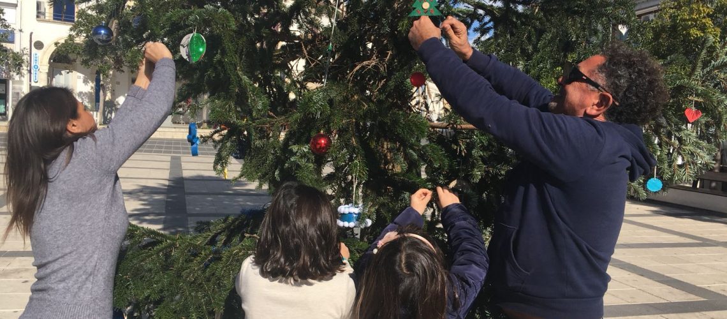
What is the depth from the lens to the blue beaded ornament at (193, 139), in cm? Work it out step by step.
Edges: (190, 122), (196, 156)
Physical size across the line of sight: about 19.1 cm
Size in the image = sqrt((196 - 190)^2 + (156 - 122)^2) = 35 px
Focal length: about 550 px
Depth = focal length * physical size / size in the image = 550 * 19.1 / 35 = 300.1 cm
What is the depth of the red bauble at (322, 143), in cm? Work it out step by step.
Edges: (309, 143), (331, 143)
Physical size across the line of sight: about 8.3 cm
Size in the image = 331 - 309 = 22 px
Depth = focal length * physical size / size in the image = 550 * 8.3 / 22 = 207.5 cm
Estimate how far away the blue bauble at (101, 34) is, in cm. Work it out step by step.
Edges: (91, 34), (113, 34)
Physical size across the line of sight: about 11.5 cm
Size in the image = 113 - 91 = 22 px
Depth = focal length * physical size / size in the image = 550 * 11.5 / 22 = 287.5 cm
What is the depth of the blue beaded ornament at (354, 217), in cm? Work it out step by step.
Edges: (336, 220), (372, 220)
Physical size across the line of sight: about 13.6 cm
Size in the image = 372 - 336 = 36 px
Depth = focal length * physical size / size in the image = 550 * 13.6 / 36 = 207.8 cm
